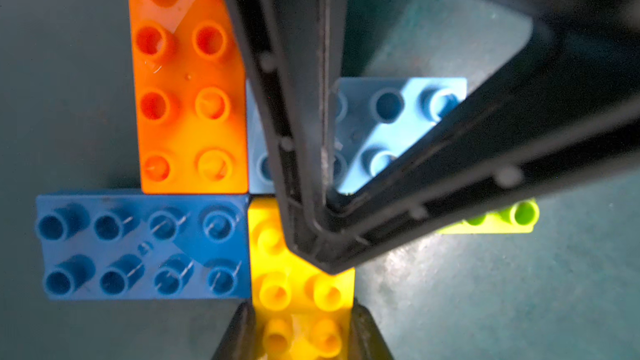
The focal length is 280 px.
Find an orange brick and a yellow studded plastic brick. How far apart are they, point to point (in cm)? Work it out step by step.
Orange brick: at (185, 53), depth ≈ 7.5 cm
Yellow studded plastic brick: at (301, 298), depth ≈ 8.4 cm
Offset across the image ≈ 7.3 cm
Depth offset = 8.4 - 7.5 = 0.9 cm
Total distance = sqrt(offset across the image^2 + depth offset^2) = sqrt(7.3^2 + 0.9^2) = 7.4 cm
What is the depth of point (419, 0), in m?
0.093
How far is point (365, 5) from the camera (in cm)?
9.3
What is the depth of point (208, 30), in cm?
7.3
